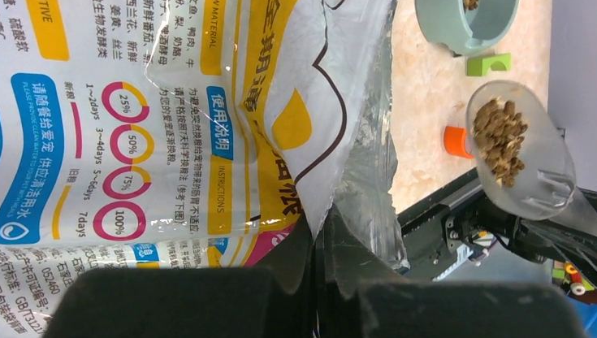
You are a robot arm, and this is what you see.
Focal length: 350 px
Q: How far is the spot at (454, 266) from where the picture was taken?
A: ~23.4 in
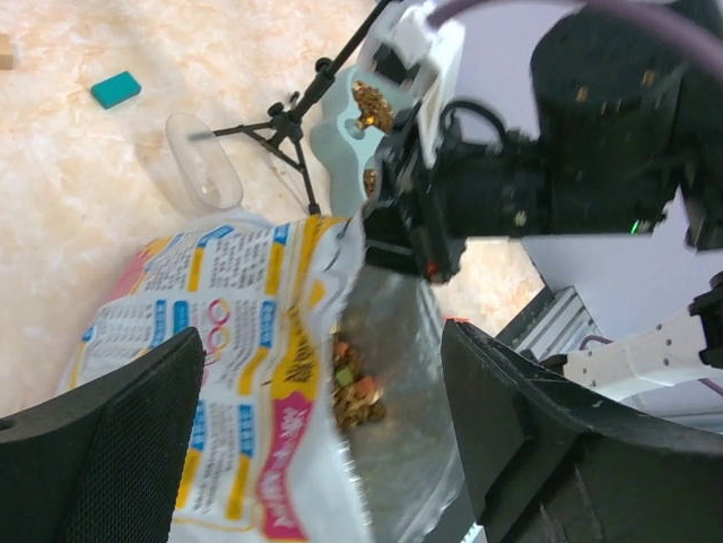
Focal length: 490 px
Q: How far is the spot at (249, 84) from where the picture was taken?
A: ~26.0 in
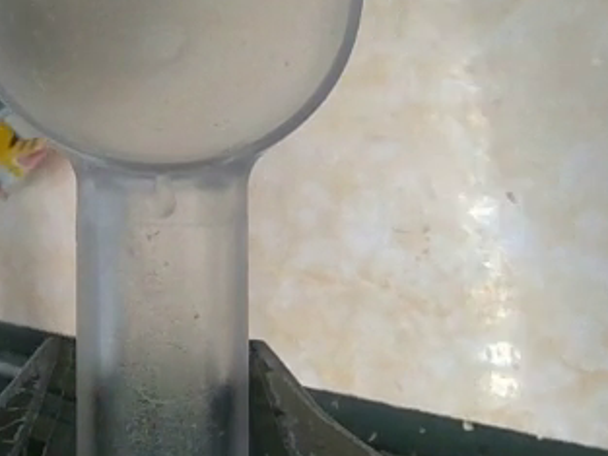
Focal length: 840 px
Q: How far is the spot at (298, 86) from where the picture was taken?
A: ~4.5 in
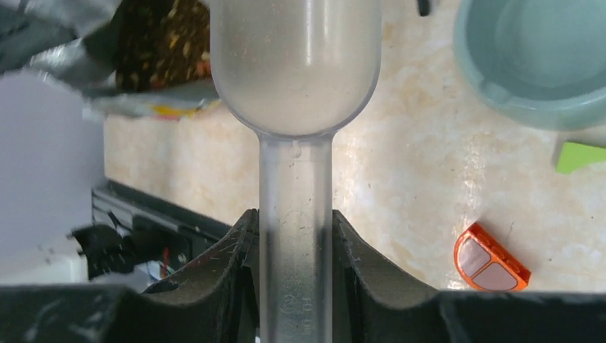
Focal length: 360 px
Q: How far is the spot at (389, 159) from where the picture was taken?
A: ~15.3 in
